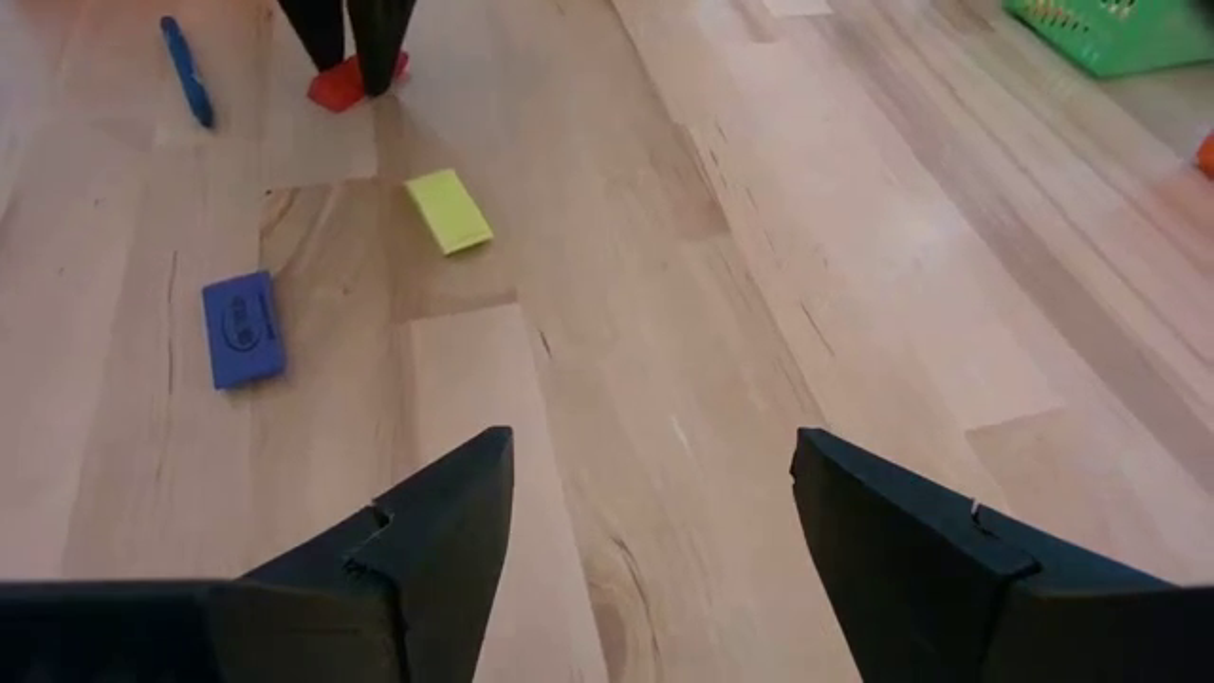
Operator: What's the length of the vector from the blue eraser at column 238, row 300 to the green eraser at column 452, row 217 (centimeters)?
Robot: 8.3 centimetres
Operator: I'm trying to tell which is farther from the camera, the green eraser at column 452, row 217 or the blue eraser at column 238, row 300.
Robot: the green eraser
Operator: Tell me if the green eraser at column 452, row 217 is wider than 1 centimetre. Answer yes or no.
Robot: yes
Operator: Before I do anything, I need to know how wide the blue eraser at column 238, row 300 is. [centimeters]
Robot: 2.2 centimetres
